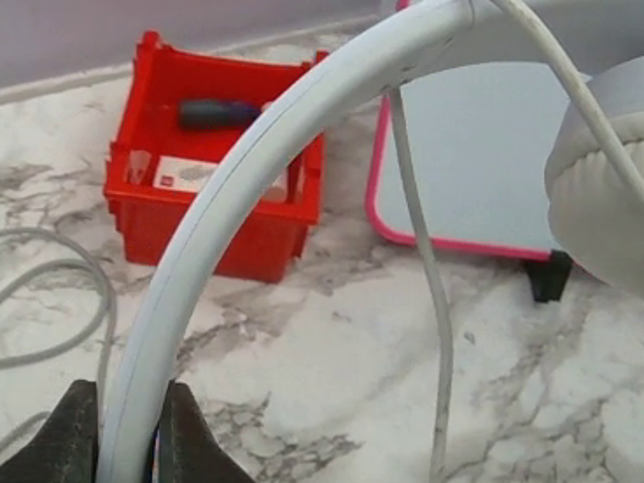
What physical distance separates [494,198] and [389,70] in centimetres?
37.5

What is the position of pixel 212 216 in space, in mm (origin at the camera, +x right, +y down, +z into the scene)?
(-17, -4, 118)

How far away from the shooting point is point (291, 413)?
0.433 meters

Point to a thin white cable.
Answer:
(445, 349)

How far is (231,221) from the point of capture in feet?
0.392

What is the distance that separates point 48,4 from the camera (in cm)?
52.3

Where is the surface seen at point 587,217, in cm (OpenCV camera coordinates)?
(4.8, -0.4, 15.5)

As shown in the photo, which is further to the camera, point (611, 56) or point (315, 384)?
point (315, 384)

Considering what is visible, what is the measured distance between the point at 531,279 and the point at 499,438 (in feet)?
0.381

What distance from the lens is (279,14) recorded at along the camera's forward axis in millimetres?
633

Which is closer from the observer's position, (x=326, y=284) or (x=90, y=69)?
(x=326, y=284)

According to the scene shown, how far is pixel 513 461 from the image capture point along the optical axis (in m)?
0.444

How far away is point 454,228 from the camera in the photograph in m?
0.497

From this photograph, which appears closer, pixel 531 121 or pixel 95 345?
pixel 95 345

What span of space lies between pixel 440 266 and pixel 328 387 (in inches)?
4.75

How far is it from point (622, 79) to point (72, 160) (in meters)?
0.438

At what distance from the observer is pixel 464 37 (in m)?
0.135

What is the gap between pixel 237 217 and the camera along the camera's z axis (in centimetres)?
12.0
